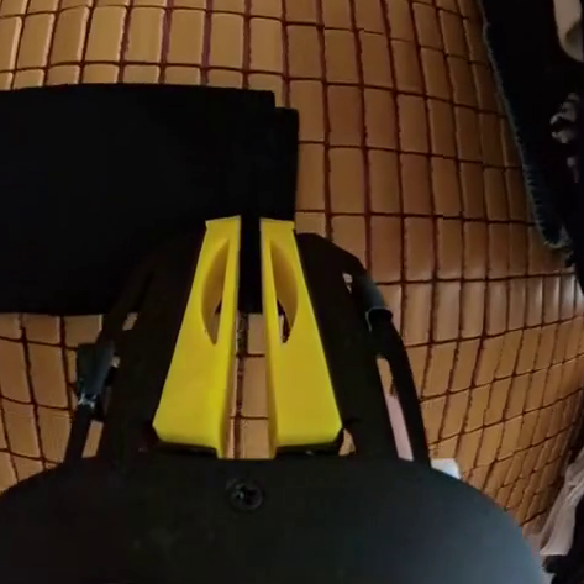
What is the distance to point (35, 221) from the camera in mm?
144

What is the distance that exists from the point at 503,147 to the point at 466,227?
0.241ft

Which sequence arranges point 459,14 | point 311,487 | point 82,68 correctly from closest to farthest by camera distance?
1. point 311,487
2. point 82,68
3. point 459,14

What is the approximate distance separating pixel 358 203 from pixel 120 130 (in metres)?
0.14

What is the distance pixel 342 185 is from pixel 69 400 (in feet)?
0.64

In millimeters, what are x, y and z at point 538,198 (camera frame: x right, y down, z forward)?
(185, -59, 216)

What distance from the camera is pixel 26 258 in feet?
0.48

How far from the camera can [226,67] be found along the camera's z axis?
6.28 inches

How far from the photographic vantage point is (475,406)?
9.46 inches

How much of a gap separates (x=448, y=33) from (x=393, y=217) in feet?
0.49

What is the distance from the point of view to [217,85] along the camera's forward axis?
0.16m

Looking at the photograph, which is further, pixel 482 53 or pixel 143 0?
pixel 482 53

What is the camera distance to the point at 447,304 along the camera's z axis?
21.4 centimetres

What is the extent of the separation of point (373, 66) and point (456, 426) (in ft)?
0.83

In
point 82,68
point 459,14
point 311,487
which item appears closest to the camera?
point 311,487

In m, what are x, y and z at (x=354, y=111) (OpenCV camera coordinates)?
(0.039, -0.103, 0.182)

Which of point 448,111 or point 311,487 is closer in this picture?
point 311,487

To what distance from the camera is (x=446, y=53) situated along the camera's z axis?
193mm

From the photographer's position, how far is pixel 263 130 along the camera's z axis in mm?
169

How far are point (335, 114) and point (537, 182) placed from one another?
0.16 metres

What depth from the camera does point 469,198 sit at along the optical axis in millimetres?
209

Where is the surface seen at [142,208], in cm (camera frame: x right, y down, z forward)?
(-7.5, -4.1, 15.9)
